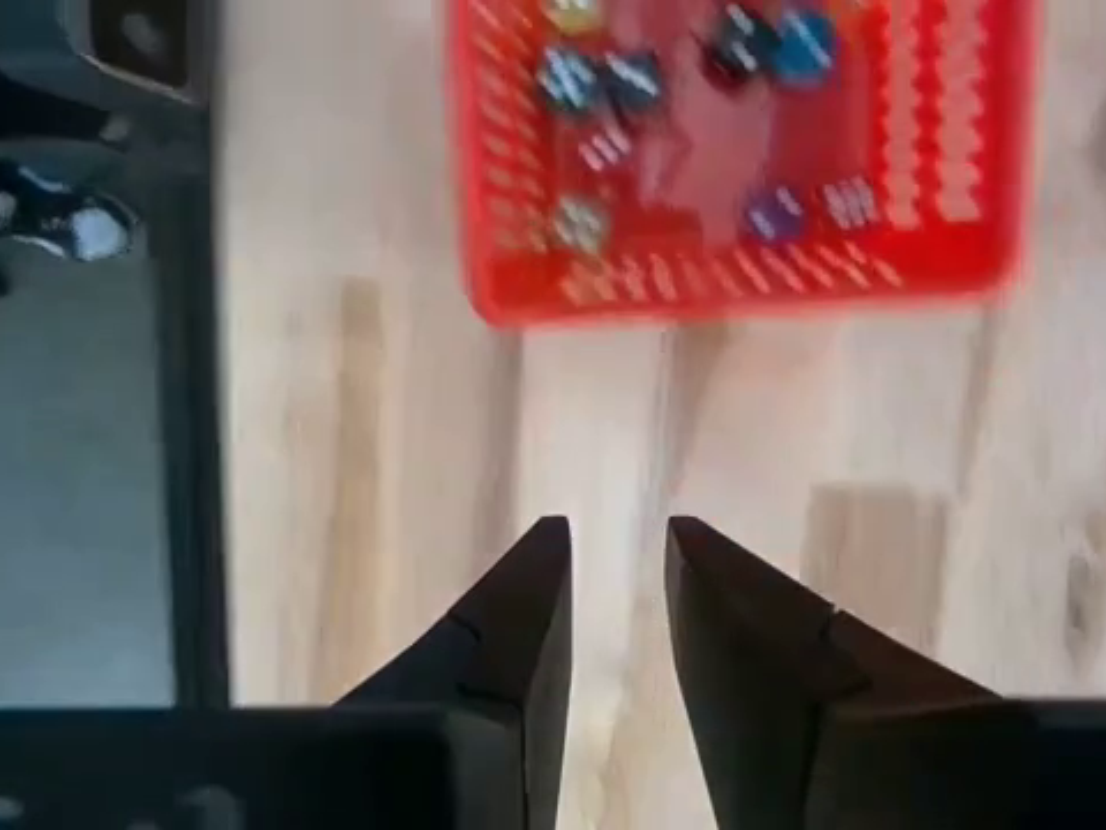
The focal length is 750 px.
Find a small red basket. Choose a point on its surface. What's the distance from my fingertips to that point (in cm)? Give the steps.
Where the fingertips would meet: pixel (629, 542), depth ~ 10.9 cm
Small red basket: pixel (902, 139), depth ~ 18.2 cm
Ahead = object depth - fingertip depth = 18.2 - 10.9 = 7.3 cm
Right of the fingertips ~ 7.4 cm
Down from the fingertips ~ -8.6 cm
Distance = sqrt(ahead**2 + right**2 + down**2) = sqrt(7.3**2 + 7.4**2 + (-8.6)**2) = 13.5 cm
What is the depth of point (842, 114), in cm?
19.7
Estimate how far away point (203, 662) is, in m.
0.258
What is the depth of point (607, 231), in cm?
20.5
